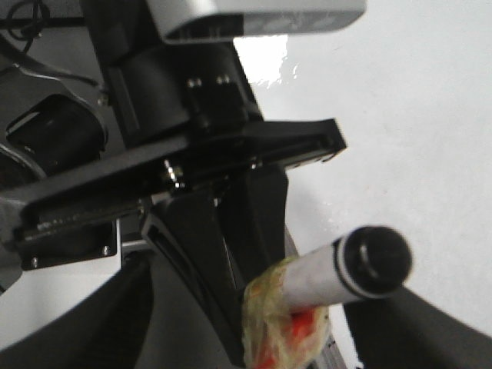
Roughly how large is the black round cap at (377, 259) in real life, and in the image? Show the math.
Actual size ≈ 1.4 cm
Edges: (377, 227), (377, 294)
Size in pixels = 294 - 227 = 67 px
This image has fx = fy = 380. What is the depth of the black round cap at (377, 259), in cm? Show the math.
Distance from the camera = focal length * actual size / size in pixels = 380 * 1.4 / 67 = 7.9 cm
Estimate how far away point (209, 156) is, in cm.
15.4
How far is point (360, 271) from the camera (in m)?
0.08
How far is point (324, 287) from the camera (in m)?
0.09
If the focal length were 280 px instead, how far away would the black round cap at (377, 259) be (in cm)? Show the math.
Distance from the camera = focal length * actual size / size in pixels = 280 * 1.4 / 67 = 5.9 cm
